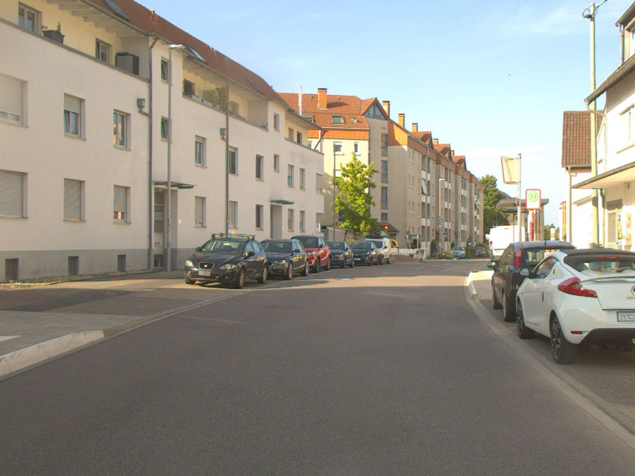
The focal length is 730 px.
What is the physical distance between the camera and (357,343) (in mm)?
10721

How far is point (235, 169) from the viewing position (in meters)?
39.6

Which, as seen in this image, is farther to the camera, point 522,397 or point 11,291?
point 11,291

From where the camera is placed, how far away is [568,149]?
47.8 meters

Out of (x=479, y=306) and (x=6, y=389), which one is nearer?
(x=6, y=389)

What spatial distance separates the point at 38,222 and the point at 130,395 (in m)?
18.4

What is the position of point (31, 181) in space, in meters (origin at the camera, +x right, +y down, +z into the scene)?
(-8.99, -1.70, 23.83)

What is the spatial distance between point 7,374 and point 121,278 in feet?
53.1

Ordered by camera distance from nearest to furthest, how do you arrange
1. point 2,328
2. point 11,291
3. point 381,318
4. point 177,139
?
point 2,328 → point 381,318 → point 11,291 → point 177,139

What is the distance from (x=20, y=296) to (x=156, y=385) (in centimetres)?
1107

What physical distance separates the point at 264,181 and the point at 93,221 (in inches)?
684

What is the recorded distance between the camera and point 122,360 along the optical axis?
9349 millimetres

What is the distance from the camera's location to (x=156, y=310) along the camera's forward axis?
50.9 ft

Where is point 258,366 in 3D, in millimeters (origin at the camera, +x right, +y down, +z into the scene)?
(-688, 1445, 8722)

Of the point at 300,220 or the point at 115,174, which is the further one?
the point at 300,220

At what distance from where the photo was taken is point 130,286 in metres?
21.3

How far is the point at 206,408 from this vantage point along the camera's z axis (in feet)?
21.8

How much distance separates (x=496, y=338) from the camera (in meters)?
11.3

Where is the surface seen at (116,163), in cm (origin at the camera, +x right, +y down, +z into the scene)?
(-761, -272, 2848)

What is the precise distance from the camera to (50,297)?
17.6 meters

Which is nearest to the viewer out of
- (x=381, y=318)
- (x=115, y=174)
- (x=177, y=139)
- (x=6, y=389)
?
(x=6, y=389)

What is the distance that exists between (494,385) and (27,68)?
67.2ft

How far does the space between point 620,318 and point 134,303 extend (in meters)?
11.4
